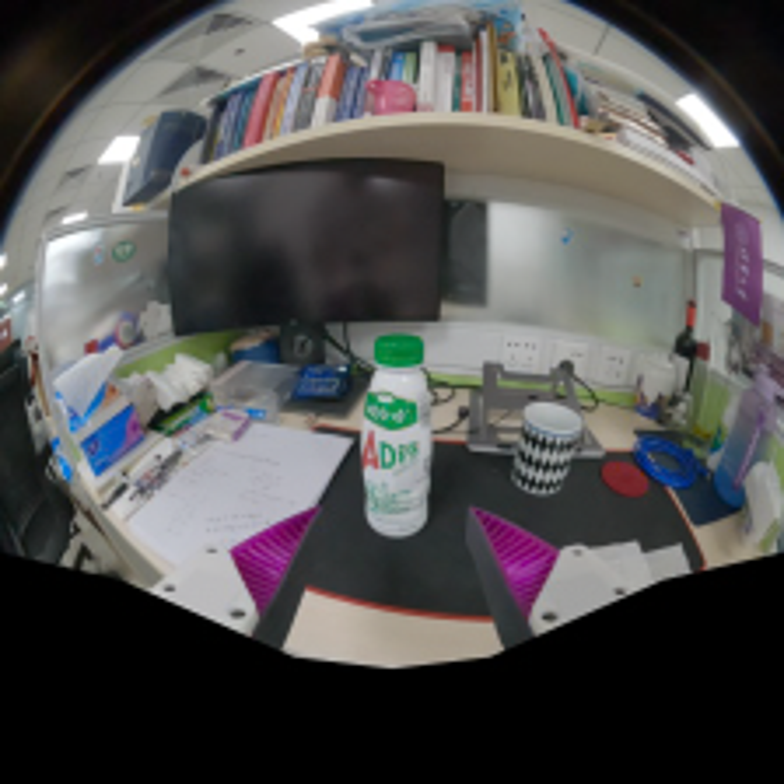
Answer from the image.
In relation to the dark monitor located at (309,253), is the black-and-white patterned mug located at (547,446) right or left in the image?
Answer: right
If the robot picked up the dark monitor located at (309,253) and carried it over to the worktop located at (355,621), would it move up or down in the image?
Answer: down
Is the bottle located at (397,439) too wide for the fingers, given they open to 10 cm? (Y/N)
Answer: N
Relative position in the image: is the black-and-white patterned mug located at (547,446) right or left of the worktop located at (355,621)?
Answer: right
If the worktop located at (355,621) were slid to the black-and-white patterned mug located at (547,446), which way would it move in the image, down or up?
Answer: up
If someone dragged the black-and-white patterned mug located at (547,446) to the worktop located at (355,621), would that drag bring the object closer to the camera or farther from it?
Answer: closer
